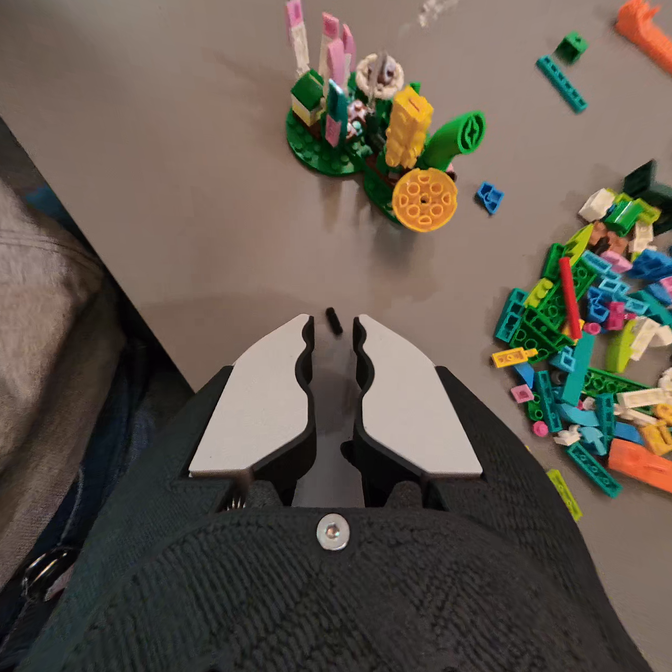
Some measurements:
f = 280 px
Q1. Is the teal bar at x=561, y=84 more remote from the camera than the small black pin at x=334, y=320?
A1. Yep.

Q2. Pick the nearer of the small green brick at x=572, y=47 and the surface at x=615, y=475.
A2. The surface at x=615, y=475.

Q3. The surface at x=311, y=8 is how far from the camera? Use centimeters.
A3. 19.5cm.

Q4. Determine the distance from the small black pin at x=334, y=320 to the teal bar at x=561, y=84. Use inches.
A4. 9.2in.

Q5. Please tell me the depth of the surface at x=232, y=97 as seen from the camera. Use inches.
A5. 7.0in.

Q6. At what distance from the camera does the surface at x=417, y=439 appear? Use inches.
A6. 2.8in.

